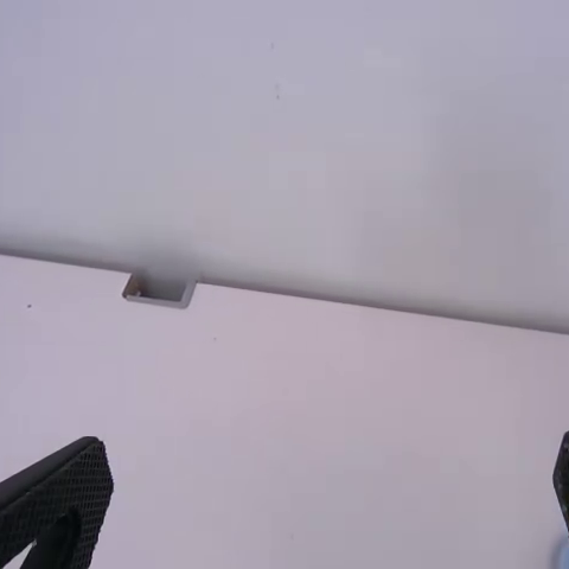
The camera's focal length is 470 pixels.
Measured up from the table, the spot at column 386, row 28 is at 24.8 cm.
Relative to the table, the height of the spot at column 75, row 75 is 19.3 cm.
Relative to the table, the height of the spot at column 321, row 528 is 0.0 cm.
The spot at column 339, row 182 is 13.0 cm above the table.
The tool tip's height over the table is 27.4 cm.
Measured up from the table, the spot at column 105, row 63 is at 20.5 cm.
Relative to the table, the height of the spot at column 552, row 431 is 0.0 cm.
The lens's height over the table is 37.1 cm.
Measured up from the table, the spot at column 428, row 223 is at 10.0 cm.
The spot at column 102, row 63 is 20.4 cm above the table.
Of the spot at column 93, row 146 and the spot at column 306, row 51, the spot at column 306, row 51 is higher.
